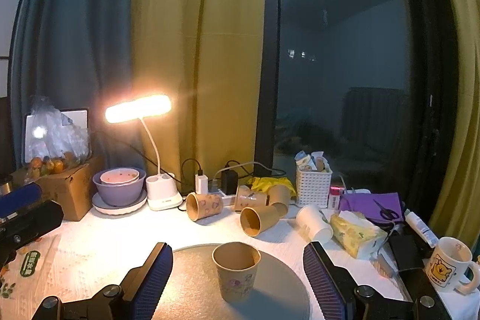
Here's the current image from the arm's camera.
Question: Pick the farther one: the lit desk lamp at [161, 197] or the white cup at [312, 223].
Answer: the lit desk lamp

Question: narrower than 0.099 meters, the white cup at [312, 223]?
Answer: yes

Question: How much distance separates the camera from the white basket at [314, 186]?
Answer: 0.642 meters

